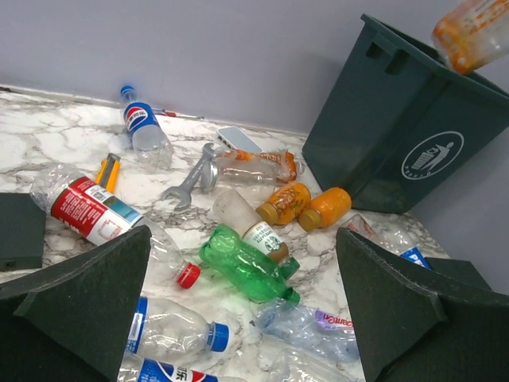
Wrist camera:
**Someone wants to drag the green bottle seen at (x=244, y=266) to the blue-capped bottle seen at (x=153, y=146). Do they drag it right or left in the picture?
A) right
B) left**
B

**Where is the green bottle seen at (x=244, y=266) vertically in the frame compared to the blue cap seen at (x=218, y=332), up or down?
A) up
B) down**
A

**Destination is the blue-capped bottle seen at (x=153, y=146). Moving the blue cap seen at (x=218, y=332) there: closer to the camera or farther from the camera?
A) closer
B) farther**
B

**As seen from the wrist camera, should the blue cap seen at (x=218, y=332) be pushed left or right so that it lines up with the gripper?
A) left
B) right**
B

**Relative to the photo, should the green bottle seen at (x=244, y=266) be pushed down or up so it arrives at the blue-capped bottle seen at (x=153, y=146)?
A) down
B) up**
B

